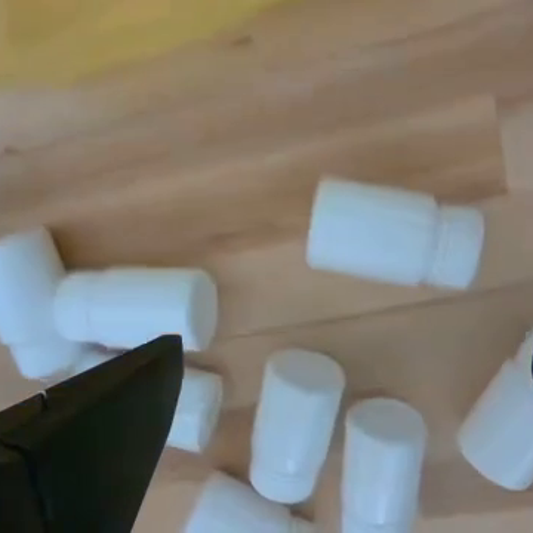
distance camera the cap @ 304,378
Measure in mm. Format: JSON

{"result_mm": 226}

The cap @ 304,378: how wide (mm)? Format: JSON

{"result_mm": 38}

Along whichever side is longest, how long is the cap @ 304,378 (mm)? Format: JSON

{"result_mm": 78}

